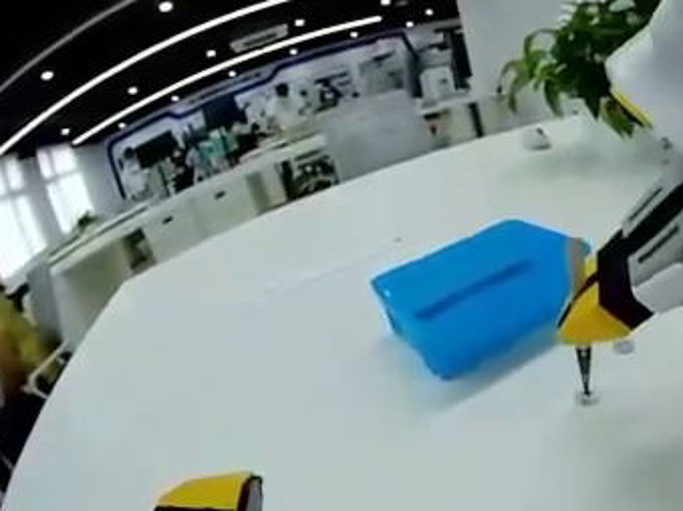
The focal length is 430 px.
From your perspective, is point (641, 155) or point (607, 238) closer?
point (607, 238)

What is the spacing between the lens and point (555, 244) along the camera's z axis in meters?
0.358

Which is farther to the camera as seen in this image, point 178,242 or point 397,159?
point 178,242

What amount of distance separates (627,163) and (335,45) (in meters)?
5.022

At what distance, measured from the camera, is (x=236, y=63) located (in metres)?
5.015

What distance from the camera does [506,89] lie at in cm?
72.7

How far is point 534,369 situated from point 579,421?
2.55 inches

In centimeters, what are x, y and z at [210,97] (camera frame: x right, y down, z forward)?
(-182.1, -198.6, 510.4)

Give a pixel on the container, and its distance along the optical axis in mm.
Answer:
(468, 300), 397 mm

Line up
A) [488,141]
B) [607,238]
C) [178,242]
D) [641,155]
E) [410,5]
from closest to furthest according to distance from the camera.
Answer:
[607,238]
[641,155]
[488,141]
[178,242]
[410,5]

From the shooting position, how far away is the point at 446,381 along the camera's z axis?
31.2 cm

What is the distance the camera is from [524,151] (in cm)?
87.8

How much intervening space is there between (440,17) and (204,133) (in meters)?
3.291

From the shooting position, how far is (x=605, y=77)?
56.0cm

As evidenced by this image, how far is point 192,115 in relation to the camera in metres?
5.142

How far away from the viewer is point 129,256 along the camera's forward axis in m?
3.652

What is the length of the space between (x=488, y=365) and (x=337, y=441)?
132mm

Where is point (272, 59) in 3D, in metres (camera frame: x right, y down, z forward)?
(-1.030, -2.452, 5.023)

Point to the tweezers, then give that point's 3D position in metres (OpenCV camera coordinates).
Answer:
[583, 369], at (0.148, 0.073, 0.227)
